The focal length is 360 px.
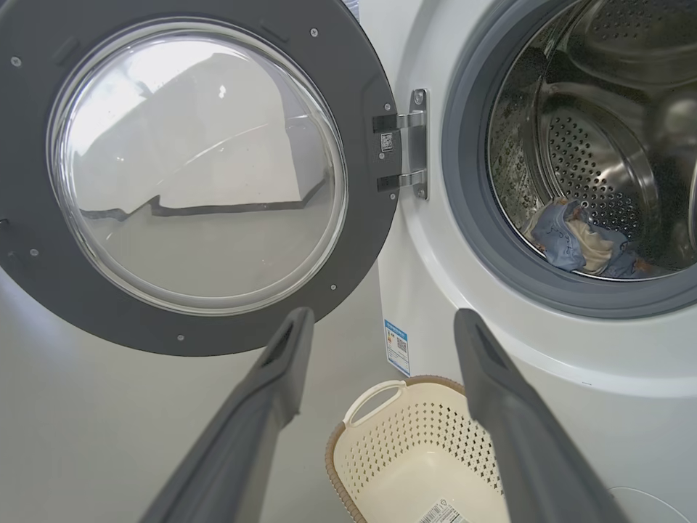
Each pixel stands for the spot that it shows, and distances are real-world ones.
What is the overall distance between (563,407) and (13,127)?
0.600m

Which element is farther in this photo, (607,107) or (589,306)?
(607,107)

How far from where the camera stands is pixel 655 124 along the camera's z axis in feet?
1.606

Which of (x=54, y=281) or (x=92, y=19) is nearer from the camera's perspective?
(x=92, y=19)

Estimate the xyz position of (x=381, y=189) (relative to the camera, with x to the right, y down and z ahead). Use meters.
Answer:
(0.041, -0.090, 0.443)

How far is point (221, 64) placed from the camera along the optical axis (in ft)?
1.056

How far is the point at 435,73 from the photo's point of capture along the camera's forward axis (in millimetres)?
391

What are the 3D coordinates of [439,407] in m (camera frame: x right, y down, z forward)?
(0.134, 0.214, 0.514)

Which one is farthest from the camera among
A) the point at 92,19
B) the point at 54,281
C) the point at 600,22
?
the point at 600,22

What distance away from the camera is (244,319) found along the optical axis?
450 millimetres

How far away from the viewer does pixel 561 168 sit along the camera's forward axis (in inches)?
23.50

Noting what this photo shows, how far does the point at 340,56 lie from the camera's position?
1.189 feet

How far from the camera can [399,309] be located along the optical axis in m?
0.588

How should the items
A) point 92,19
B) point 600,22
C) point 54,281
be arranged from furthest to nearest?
point 600,22
point 54,281
point 92,19

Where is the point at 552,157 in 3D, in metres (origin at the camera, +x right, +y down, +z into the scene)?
(0.357, -0.182, 0.599)

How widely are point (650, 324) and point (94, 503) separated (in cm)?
75.6

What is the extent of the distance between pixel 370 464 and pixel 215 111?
18.97 inches

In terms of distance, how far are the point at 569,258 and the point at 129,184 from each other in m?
0.483

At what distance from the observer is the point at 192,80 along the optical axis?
12.65 inches

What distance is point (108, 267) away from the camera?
0.368 meters

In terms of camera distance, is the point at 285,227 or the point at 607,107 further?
the point at 607,107

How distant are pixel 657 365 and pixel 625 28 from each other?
446 millimetres

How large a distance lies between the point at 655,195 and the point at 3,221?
0.821 meters
